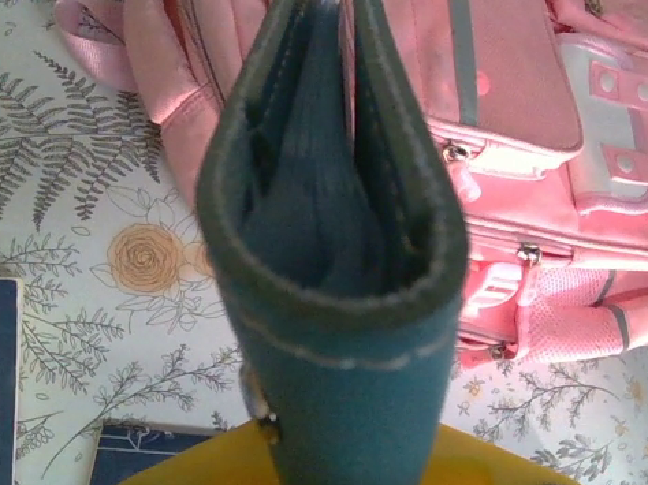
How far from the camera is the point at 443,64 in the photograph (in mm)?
248

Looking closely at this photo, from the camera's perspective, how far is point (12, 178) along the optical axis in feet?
0.902

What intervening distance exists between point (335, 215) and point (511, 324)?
0.940ft

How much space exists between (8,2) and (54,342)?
19.1 cm

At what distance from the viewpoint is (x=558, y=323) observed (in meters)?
0.333

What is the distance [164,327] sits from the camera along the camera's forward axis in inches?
11.41

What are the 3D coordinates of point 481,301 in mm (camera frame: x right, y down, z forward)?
(93, 35, 313)

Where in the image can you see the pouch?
(336, 262)

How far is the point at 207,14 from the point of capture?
260 mm

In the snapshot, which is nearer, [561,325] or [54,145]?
[54,145]

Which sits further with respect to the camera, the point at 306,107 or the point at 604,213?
the point at 604,213

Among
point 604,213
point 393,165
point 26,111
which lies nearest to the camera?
point 393,165

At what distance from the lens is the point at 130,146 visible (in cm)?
30.6

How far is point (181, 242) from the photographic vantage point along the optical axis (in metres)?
0.305

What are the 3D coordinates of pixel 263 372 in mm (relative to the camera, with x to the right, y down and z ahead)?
(-6, 12, 50)

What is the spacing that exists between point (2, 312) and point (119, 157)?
0.111 metres

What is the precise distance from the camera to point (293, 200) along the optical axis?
73 millimetres

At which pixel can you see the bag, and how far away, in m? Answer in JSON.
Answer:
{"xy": [507, 71], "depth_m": 0.271}

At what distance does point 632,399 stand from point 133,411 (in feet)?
1.295
